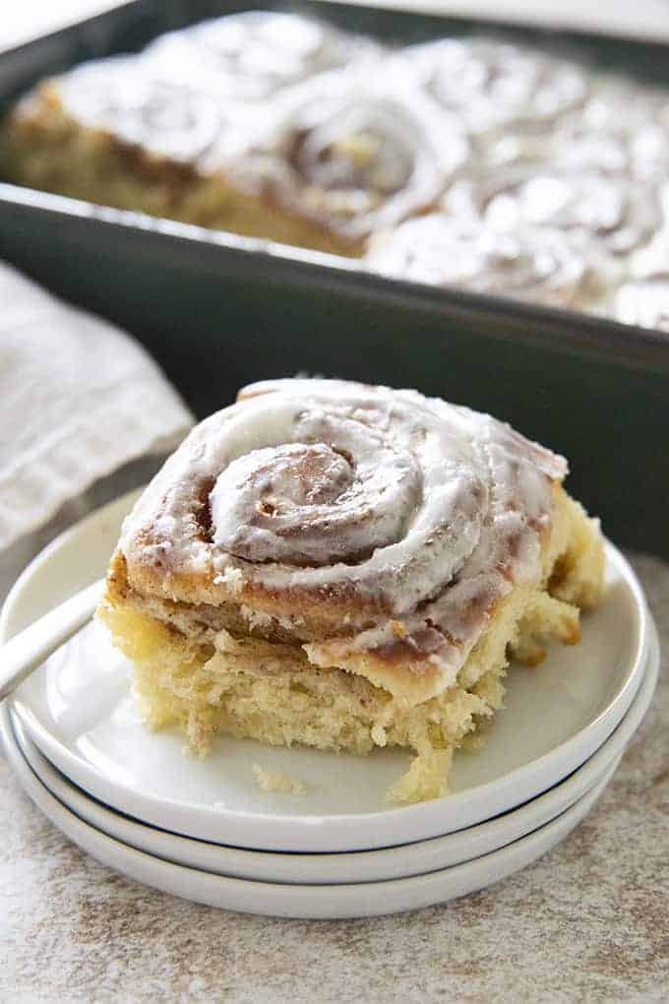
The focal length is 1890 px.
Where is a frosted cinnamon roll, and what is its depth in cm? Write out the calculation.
Pixel: (345, 572)
Edge pixels: (100, 608), (598, 540)
Size in pixels = sqrt((598 - 100)^2 + (608 - 540)^2) = 503 px
Physical size ≈ 12.1 cm
Depth = focal length * physical size / size in pixels = 1890 * 12.1 / 503 = 45.5 cm
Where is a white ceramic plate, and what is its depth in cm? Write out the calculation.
Pixel: (363, 859)
Edge pixels: (52, 794), (619, 759)
Size in pixels = sqrt((619 - 52)^2 + (794 - 759)^2) = 568 px
Physical size ≈ 13.1 cm
Depth = focal length * physical size / size in pixels = 1890 * 13.1 / 568 = 43.6 cm
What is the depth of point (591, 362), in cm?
55.6
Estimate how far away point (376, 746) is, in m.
0.46
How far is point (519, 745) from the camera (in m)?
0.46
